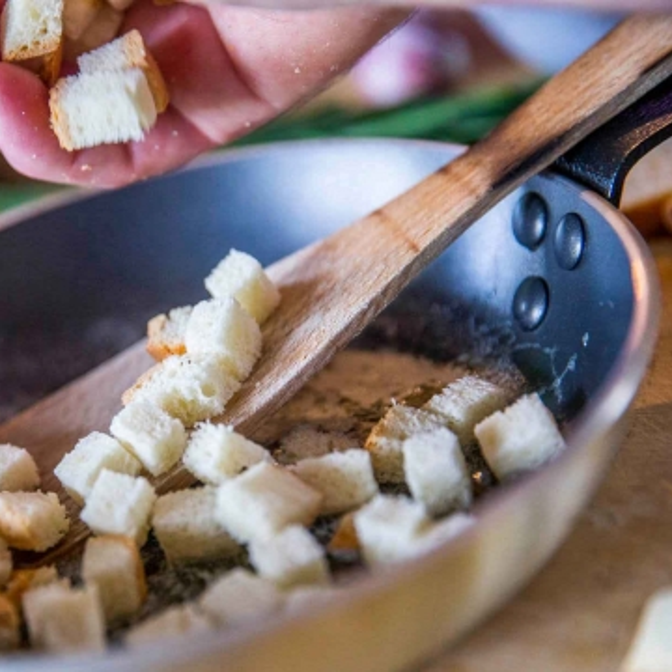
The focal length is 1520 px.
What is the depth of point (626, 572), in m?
0.28
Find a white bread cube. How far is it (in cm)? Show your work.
Pixel: (266, 503)
Edge pixels: (217, 510), (318, 495)
Size in the image = √((318 − 217)² + (510 − 495)²) = 102 px
Real size ≈ 1.9 cm
Depth = focal length × real size / size in the image = 1520 × 1.9 / 102 = 28.3 cm
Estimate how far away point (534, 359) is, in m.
0.33
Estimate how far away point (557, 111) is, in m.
0.33
